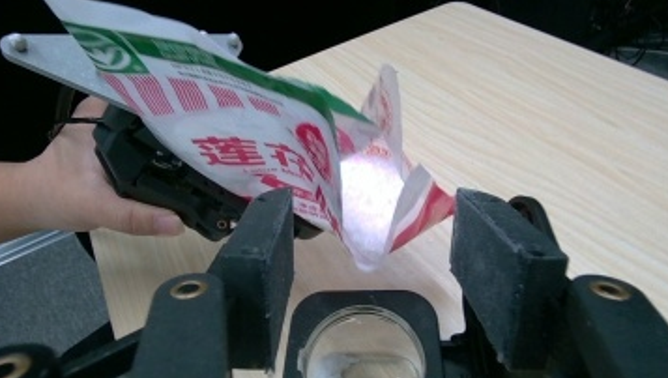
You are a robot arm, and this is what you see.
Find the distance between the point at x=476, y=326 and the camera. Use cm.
I'd estimate 17.8 centimetres.
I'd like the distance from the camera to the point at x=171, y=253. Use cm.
35.0 centimetres.
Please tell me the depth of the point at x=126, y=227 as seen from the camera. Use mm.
It's about 228 millimetres away.
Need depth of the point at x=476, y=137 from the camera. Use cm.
Depth: 41.2 centimetres.
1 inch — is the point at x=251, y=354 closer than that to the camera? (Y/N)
N
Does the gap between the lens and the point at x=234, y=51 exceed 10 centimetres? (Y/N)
Y
